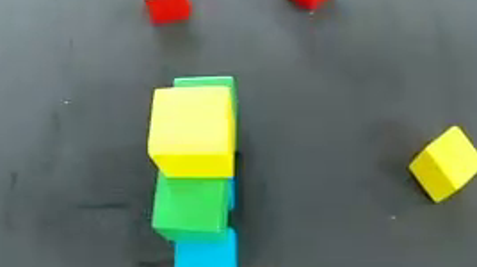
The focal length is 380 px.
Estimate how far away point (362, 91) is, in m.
0.239
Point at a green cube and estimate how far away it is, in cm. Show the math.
Pixel: (189, 210)
Opposite edges: (153, 206), (226, 212)
Span in pixels = √((226 - 153)² + (212 - 206)²) = 73 px
True span ≈ 3.3 cm
Distance = focal length · true span / span in pixels = 380 · 3.3 / 73 = 17.2 cm
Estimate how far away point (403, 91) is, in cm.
23.6
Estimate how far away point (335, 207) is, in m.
0.217
